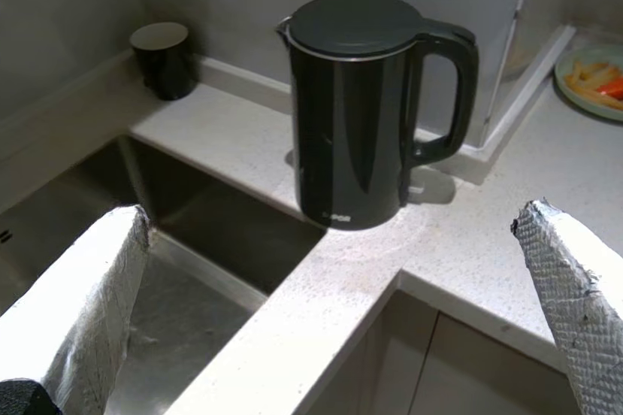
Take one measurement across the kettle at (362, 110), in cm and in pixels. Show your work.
Actual size ≈ 18.6 cm
Edges: (292, 118), (474, 98)
Apparent size = sqrt((474 - 292)^2 + (118 - 98)^2) = 183 px
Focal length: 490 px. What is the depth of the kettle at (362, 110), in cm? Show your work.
Distance = focal length * actual size / apparent size = 490 * 18.6 / 183 = 49.8 cm
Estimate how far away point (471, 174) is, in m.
0.626
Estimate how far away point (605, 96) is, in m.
0.702
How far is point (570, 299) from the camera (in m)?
0.099
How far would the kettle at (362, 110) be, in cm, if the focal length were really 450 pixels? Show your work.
Distance = focal length * actual size / apparent size = 450 * 18.6 / 183 = 45.7 cm
